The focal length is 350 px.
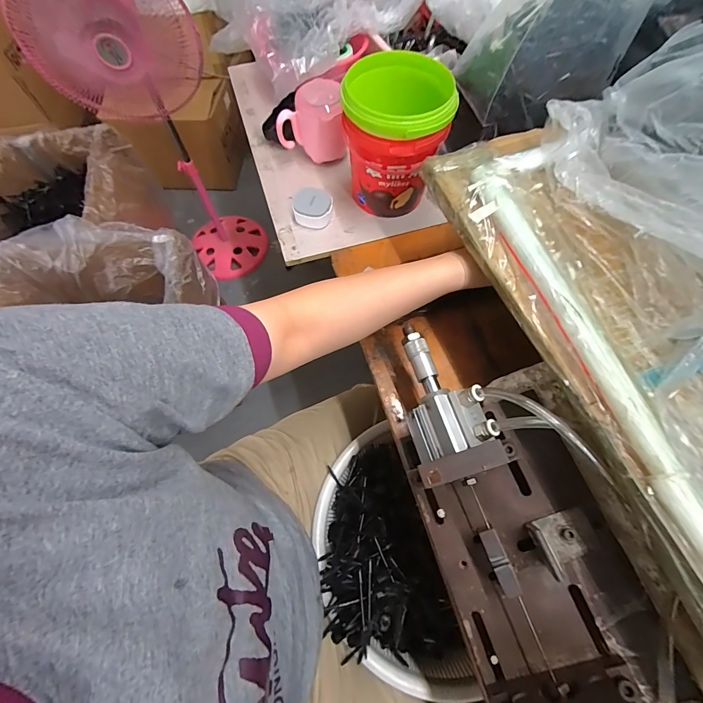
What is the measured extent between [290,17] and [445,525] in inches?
28.13

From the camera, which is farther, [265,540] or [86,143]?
[86,143]

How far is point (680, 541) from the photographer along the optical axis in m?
0.224

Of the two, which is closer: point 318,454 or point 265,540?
point 265,540

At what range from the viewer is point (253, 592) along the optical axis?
0.228 metres

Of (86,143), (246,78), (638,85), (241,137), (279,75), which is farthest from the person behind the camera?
(241,137)

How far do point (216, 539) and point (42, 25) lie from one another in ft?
3.455

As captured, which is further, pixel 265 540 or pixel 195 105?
pixel 195 105

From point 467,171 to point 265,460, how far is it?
452 mm

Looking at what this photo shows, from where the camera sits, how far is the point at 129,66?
746mm

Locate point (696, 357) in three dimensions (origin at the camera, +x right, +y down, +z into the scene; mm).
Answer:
(226, 4, 231)

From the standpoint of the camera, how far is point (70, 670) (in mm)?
142

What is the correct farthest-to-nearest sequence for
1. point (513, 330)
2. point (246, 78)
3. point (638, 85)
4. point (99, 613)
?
point (246, 78) > point (513, 330) > point (638, 85) > point (99, 613)

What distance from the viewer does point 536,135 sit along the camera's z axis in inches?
14.98

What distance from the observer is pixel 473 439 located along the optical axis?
30.0 cm

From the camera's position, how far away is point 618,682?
255mm

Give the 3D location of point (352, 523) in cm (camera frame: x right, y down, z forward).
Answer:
(0.1, 24.9, 51.0)

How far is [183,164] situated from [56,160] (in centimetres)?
37.6

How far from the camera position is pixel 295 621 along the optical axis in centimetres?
31.5

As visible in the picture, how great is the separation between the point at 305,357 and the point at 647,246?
1.023 feet

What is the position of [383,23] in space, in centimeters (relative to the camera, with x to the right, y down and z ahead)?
(5.1, -52.6, 56.5)

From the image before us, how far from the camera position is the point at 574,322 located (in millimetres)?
274

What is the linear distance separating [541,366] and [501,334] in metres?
0.084
